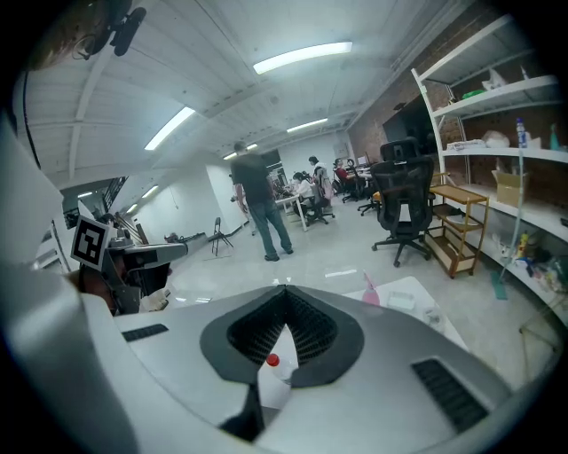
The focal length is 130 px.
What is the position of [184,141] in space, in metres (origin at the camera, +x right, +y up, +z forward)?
(-2.451, 1.911, 2.429)

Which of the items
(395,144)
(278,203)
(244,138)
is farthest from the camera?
(244,138)

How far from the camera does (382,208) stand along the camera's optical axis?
1121 millimetres

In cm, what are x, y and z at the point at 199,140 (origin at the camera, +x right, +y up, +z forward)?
(-224.1, 207.0, 273.9)

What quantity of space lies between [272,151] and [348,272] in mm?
4872

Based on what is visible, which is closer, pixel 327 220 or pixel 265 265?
pixel 265 265

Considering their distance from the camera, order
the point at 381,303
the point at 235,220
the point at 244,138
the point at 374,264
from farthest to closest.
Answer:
the point at 235,220 → the point at 244,138 → the point at 374,264 → the point at 381,303

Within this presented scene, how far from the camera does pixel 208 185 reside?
143.37 inches

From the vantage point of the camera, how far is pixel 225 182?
428.7 cm

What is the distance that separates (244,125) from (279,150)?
6.385 ft

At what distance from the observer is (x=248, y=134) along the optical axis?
3.537 meters

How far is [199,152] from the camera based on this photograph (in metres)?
3.346

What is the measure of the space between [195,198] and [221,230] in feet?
4.466

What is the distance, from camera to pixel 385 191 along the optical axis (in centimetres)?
100.3

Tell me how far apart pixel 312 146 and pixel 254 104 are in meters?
2.875

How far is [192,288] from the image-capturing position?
1766 mm

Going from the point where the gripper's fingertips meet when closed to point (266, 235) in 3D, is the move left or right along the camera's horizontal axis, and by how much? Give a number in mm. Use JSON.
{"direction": "left", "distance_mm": 285}

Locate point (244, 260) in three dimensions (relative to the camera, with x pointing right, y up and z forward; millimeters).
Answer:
(-758, -689, 2266)

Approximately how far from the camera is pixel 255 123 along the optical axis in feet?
9.988

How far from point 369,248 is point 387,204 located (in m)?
0.686

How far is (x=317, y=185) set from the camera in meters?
2.616

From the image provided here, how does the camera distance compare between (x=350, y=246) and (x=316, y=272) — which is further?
(x=350, y=246)

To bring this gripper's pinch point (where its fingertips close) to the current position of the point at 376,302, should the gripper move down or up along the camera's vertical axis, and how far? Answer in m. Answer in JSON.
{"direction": "down", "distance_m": 0.269}

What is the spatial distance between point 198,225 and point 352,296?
4808mm

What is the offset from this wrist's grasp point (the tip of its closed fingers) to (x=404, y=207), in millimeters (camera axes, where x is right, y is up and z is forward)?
(989, 168, 802)

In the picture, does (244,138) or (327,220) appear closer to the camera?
(327,220)

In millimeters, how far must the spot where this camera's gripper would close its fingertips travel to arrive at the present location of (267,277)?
1685
